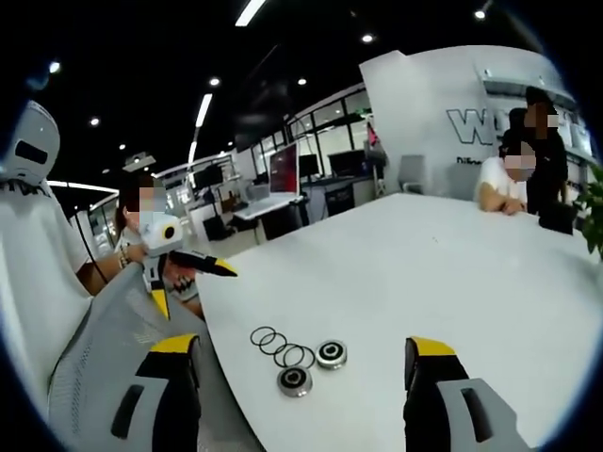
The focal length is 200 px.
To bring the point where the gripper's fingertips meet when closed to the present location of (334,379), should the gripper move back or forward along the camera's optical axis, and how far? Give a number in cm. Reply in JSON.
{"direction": "forward", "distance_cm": 7.6}

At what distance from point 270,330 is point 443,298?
30.3cm

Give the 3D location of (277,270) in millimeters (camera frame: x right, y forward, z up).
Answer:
(-66, 501, -74)

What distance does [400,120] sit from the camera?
1.908 metres

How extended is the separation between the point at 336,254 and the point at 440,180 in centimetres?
212.1

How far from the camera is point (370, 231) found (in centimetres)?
62.9

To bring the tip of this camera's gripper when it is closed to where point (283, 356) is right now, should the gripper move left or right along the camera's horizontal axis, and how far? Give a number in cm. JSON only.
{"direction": "left", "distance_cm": 3.3}

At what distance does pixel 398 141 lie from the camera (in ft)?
6.748

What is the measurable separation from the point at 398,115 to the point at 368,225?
7.123ft

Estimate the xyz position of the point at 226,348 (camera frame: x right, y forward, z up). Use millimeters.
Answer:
(-125, 274, -174)

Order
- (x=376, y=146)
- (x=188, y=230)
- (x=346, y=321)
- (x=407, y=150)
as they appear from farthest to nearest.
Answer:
1. (x=188, y=230)
2. (x=376, y=146)
3. (x=407, y=150)
4. (x=346, y=321)

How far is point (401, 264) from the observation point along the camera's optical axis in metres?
0.410

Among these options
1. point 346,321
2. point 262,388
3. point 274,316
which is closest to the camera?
point 262,388

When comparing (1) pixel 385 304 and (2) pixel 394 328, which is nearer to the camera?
(2) pixel 394 328

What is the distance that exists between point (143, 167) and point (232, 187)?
2.670 meters

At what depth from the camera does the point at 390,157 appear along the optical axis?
2.228m

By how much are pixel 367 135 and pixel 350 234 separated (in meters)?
2.244

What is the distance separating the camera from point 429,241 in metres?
0.473

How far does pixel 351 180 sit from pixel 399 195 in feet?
4.515

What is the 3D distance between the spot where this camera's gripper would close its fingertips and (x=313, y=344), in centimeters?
16.4

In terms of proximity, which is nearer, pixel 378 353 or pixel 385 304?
pixel 378 353

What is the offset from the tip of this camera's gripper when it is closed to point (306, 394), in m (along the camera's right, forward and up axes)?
(0.000, 0.062, -0.120)

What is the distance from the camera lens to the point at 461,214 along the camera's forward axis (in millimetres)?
604

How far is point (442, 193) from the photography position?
185.5 cm

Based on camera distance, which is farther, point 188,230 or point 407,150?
point 188,230

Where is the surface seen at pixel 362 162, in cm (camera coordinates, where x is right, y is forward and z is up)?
(84.5, 262.1, 114.2)

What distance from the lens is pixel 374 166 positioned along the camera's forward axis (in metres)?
2.366
